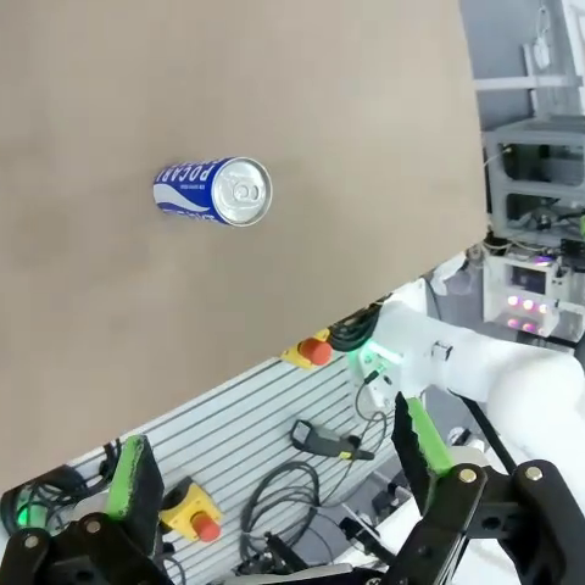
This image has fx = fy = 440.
Depth to the can, please. 12.1 inches
Planning a pinch grasp on the can: how wide is it? 1.8 inches
